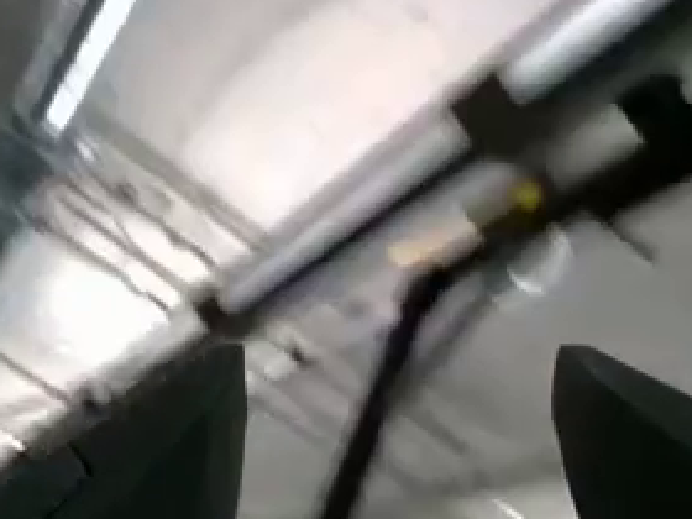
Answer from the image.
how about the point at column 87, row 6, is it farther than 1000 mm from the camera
yes
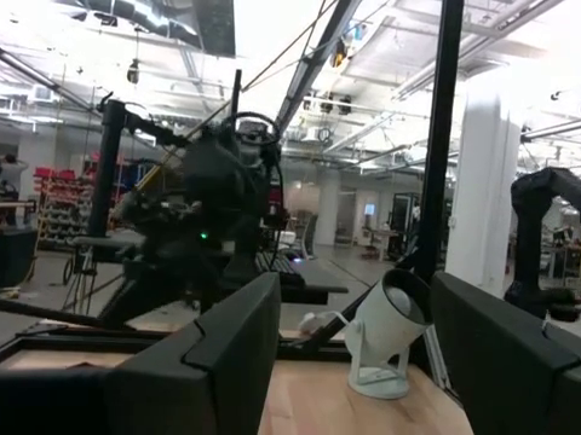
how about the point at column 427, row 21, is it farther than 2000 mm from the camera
yes
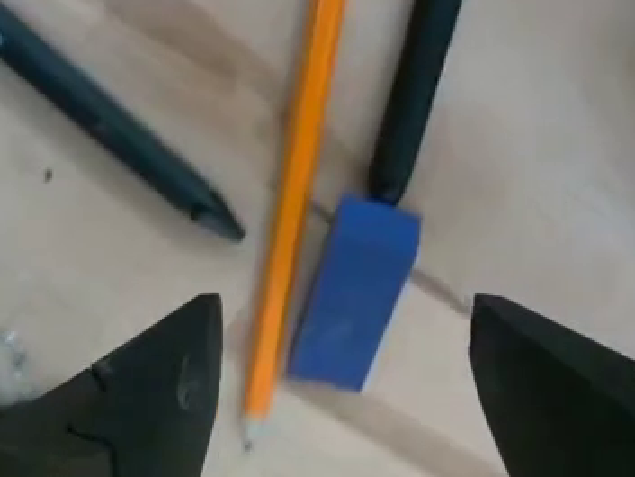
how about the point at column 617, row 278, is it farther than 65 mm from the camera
yes
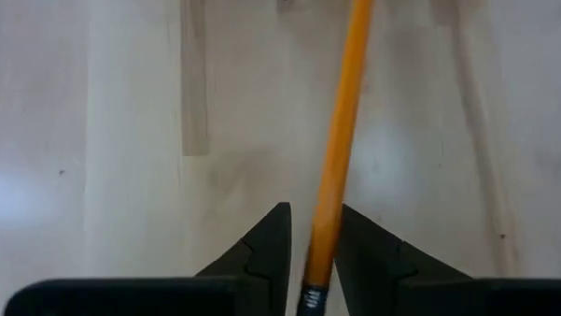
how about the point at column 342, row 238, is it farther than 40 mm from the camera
yes
